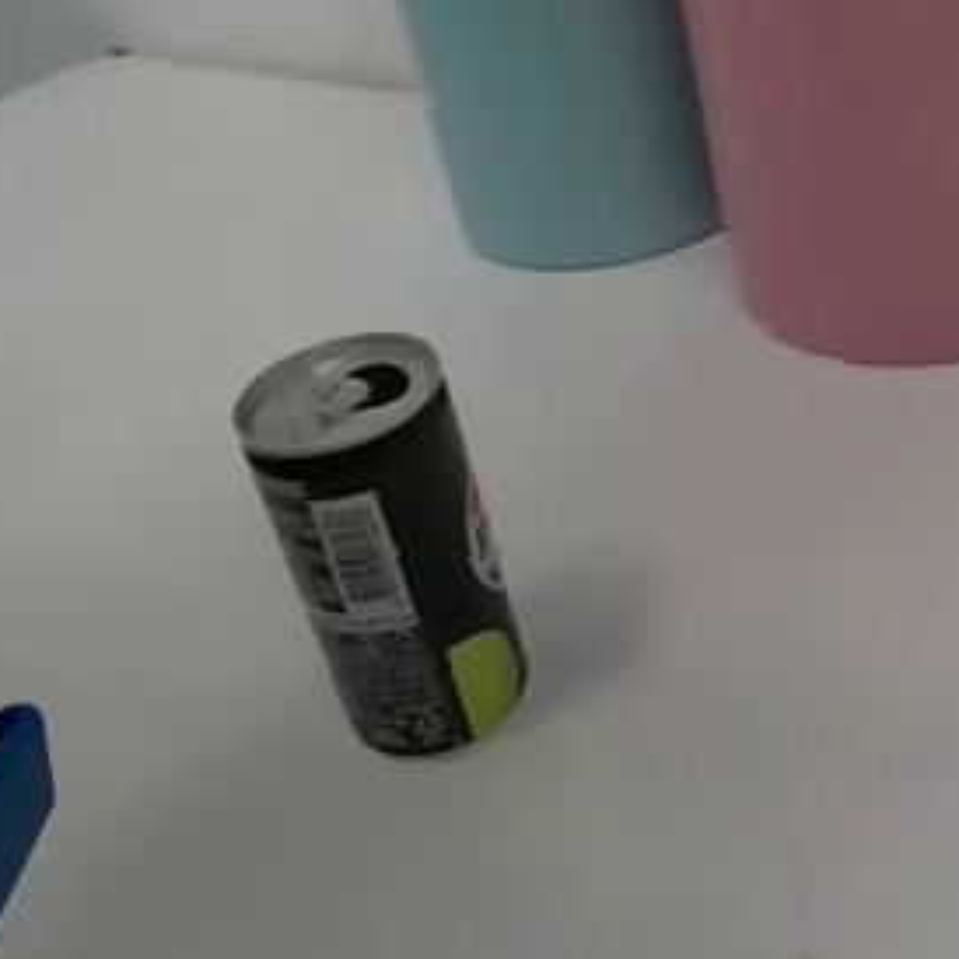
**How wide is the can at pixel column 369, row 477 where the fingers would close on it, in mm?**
49 millimeters

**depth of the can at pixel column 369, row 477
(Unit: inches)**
12.7 inches

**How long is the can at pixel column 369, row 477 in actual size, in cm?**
11.3 centimeters

